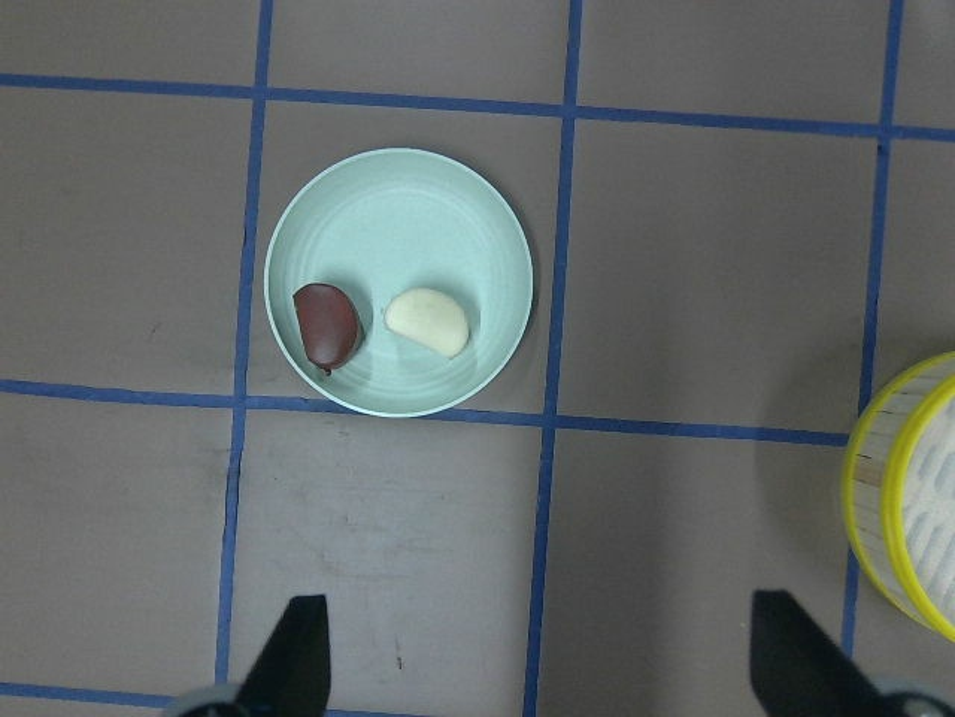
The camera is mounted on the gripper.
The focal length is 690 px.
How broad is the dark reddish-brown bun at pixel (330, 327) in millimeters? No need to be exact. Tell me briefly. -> 43 mm wide.
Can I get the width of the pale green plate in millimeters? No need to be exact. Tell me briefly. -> Looks like 202 mm.
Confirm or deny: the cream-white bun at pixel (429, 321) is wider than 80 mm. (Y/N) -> N.
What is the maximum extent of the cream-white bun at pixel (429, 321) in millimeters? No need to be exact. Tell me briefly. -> 62 mm end to end.
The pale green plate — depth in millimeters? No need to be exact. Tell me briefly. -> Close to 538 mm.
